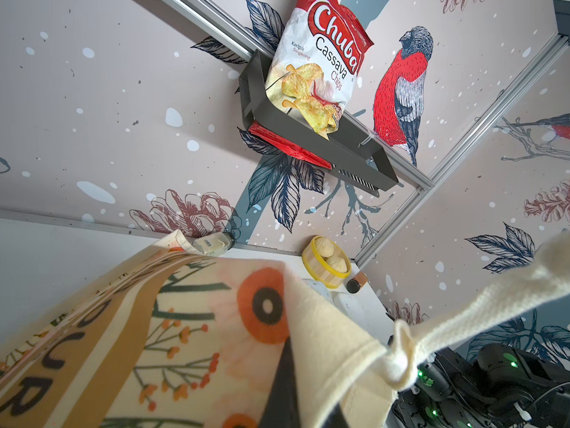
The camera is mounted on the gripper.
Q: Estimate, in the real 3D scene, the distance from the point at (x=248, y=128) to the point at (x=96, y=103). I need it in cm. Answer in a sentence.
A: The point at (x=248, y=128) and the point at (x=96, y=103) are 25.8 cm apart.
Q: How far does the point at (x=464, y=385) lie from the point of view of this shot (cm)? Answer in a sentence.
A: The camera is separated from the point at (x=464, y=385) by 33.3 cm.
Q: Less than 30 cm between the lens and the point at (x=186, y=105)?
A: no
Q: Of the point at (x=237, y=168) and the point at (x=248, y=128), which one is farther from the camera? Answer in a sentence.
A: Comparing the point at (x=248, y=128) with the point at (x=237, y=168), the object at greater depth is the point at (x=237, y=168).
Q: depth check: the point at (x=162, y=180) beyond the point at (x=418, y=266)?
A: no
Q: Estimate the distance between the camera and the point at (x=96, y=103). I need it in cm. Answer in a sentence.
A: Along the camera's viewing axis, the point at (x=96, y=103) is 40.6 cm out.
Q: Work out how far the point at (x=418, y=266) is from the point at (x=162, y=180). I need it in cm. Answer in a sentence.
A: In the real scene, the point at (x=418, y=266) and the point at (x=162, y=180) are separated by 88.1 cm, point to point.
